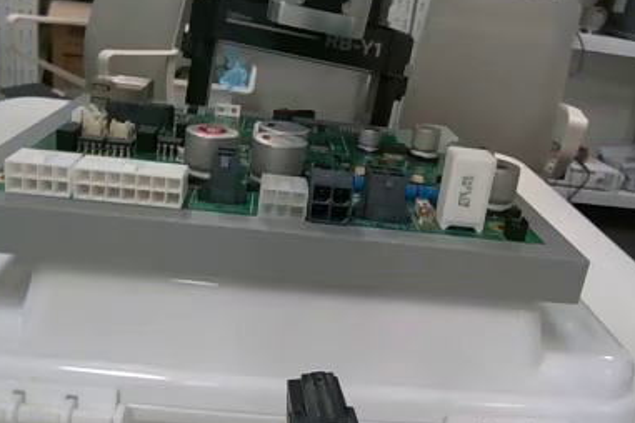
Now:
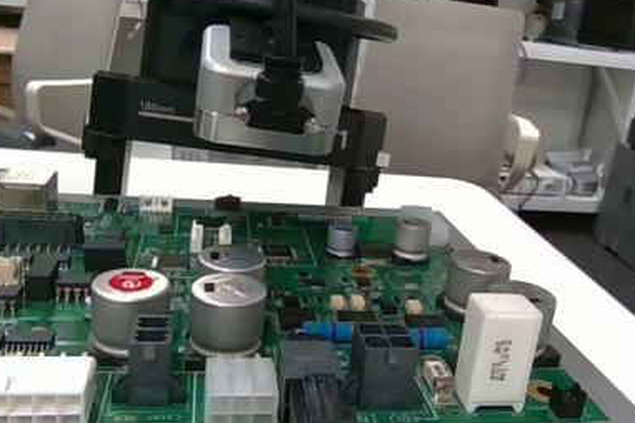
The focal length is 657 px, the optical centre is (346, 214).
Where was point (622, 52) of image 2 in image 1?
out of view
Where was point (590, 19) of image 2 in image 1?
out of view
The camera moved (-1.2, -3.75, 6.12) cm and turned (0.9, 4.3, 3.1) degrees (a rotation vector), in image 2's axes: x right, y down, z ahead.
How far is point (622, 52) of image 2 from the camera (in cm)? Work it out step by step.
Same point in image 1: out of view, so can't triangulate
Depth by eye ~ 294.5 cm
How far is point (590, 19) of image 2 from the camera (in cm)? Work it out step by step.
Same point in image 1: out of view, so can't triangulate
Depth by eye ~ 287.3 cm
